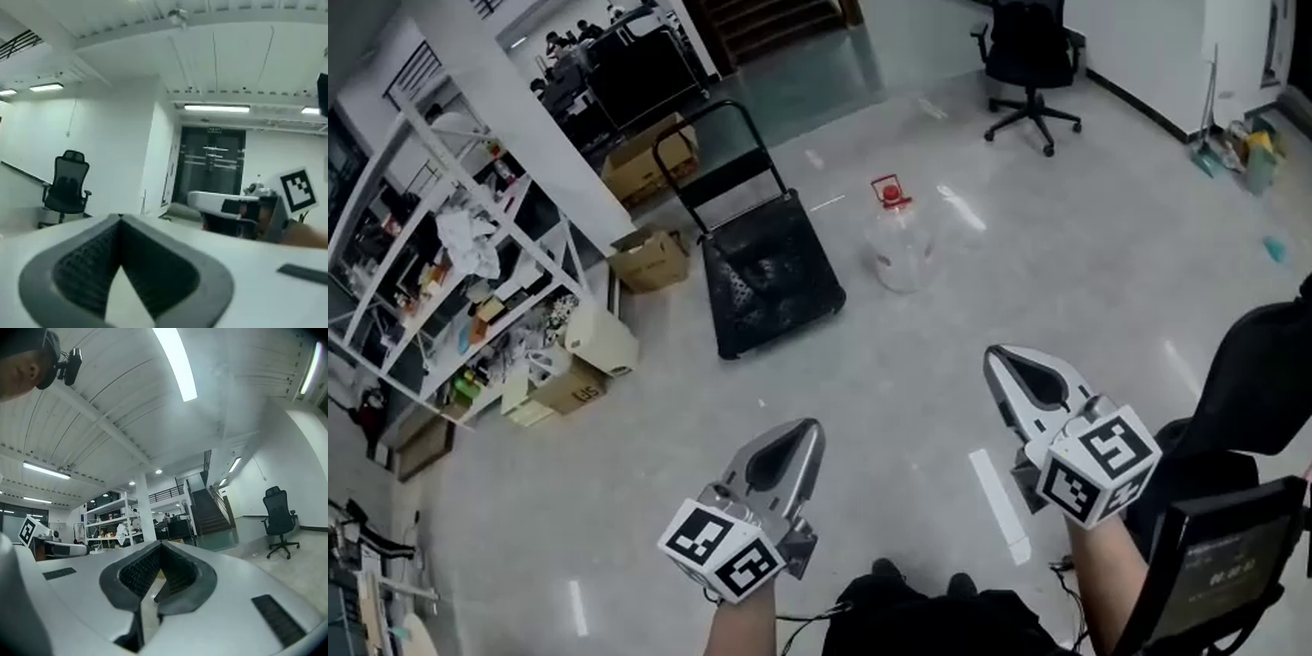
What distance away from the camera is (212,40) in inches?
78.05

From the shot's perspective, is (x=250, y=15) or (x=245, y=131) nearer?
(x=250, y=15)

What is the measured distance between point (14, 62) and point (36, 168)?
2640mm

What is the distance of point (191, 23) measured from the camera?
5.087 feet

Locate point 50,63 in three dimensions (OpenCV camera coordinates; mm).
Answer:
(-2129, -1877, 2566)

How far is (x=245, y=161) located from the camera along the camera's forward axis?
508.1 cm

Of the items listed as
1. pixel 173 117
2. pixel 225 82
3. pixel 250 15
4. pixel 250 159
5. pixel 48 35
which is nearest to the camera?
pixel 250 15

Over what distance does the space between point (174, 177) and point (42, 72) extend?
458.2 cm

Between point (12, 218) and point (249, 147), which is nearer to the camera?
point (12, 218)

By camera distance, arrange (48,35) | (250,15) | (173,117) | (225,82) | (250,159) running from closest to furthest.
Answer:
(250,15) < (48,35) < (225,82) < (173,117) < (250,159)

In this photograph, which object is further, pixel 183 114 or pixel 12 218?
pixel 183 114

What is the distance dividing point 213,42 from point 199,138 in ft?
11.641

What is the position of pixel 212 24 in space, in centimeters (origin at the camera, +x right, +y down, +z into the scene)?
(56.8, -138.1, 149.5)

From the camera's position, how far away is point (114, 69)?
291.0 centimetres

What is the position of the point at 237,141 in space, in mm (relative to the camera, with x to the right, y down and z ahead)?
(2158, -591, 5162)

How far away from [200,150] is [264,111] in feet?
6.826

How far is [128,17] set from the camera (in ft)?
5.345

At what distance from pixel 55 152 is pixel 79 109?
3.724ft

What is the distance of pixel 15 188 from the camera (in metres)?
2.578

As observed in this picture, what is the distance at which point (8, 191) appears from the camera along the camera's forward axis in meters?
2.317

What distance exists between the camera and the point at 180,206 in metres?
5.201

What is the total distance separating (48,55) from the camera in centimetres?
223.8

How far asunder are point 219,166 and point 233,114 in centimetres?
154.4
